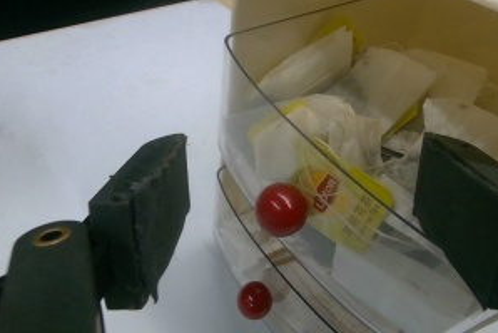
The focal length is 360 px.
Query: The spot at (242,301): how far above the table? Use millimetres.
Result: ~57 millimetres
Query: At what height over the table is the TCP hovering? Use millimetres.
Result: ~156 millimetres
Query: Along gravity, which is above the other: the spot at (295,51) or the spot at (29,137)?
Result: The spot at (295,51)
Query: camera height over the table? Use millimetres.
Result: ~237 millimetres
